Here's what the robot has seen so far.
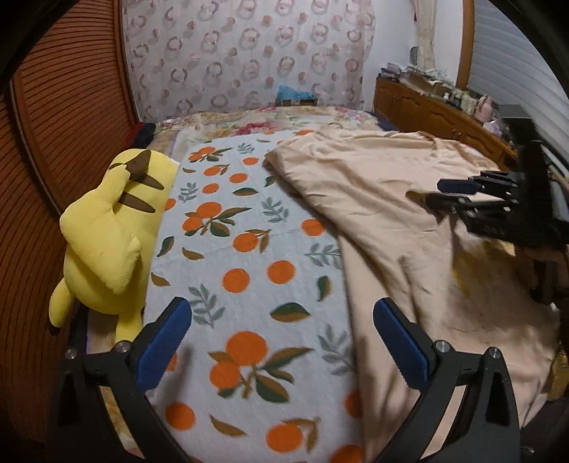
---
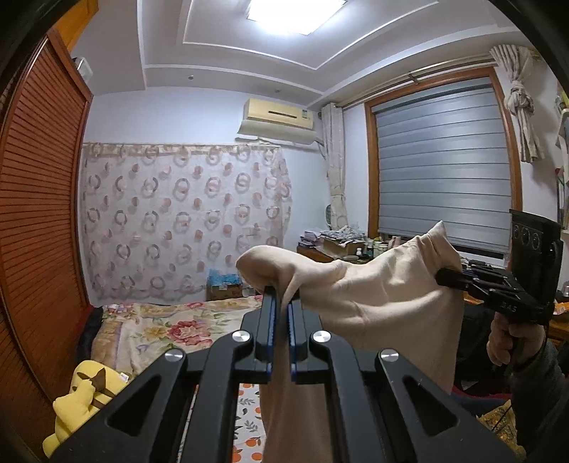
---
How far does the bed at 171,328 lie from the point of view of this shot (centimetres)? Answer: 110.6 centimetres
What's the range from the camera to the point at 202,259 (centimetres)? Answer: 210.4 centimetres
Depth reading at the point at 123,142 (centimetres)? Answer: 156.6 centimetres
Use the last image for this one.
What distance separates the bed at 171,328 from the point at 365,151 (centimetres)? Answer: 233.2 centimetres
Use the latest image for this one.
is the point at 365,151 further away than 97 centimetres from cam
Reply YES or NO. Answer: YES
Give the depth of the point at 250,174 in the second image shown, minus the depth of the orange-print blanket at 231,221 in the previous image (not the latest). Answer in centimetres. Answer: 203.2 centimetres
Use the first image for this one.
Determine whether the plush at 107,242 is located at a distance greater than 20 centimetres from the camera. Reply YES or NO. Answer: YES
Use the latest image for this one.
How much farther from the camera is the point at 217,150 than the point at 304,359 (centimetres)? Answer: 196.6 centimetres
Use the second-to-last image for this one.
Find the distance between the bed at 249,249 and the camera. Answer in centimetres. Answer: 17.6 centimetres
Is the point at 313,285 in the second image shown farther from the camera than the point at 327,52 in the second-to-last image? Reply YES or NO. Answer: NO
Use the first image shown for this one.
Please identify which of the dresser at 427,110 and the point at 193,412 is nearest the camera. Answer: The point at 193,412
